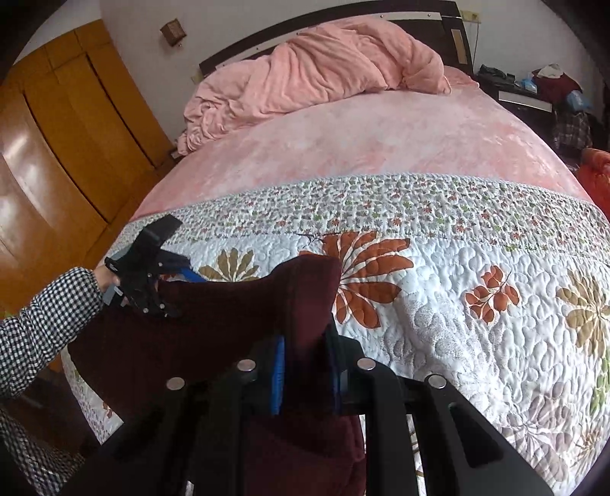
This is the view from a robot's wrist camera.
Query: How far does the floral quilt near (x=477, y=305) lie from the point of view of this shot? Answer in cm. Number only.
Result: 21.2
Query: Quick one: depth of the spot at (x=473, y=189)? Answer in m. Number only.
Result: 0.314
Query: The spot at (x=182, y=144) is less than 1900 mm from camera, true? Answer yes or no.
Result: Yes.
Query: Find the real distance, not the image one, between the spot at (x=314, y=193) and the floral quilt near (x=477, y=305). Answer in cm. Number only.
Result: 35.1
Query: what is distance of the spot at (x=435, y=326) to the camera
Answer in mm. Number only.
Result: 199
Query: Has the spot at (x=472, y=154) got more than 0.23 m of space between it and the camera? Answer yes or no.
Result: Yes.
